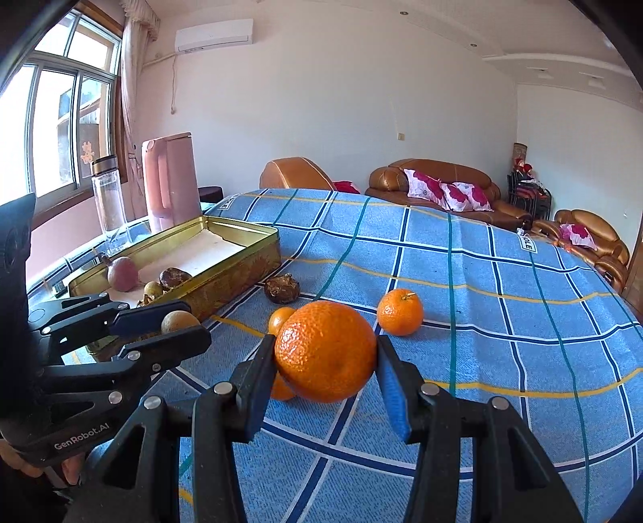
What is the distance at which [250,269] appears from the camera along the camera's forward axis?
29.4 cm

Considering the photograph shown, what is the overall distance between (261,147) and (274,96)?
0.572 meters

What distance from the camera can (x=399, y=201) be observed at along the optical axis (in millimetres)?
2113

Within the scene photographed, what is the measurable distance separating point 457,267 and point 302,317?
29.8cm

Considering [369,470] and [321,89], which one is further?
[321,89]

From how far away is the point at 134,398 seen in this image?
0.244ft

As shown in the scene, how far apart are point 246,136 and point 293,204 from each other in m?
2.189

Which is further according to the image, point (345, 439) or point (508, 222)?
point (508, 222)

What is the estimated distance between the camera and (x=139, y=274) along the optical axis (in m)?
0.308

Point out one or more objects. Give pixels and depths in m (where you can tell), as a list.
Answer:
- glass bottle (108, 197)
- pink jug (170, 181): 0.415 m
- cloth (502, 281): 0.285 m

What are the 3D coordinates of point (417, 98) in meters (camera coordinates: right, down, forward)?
(1.129, -2.166, 2.257)

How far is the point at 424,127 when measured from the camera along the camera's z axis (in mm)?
2466

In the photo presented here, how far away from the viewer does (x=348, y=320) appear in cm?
10.3

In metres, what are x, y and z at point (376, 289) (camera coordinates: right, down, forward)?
(0.063, 0.016, 0.296)

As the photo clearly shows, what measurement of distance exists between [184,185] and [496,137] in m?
4.253

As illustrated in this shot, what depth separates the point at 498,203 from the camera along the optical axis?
8.568 ft

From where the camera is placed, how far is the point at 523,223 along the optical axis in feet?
7.721

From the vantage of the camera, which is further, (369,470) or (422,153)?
(422,153)
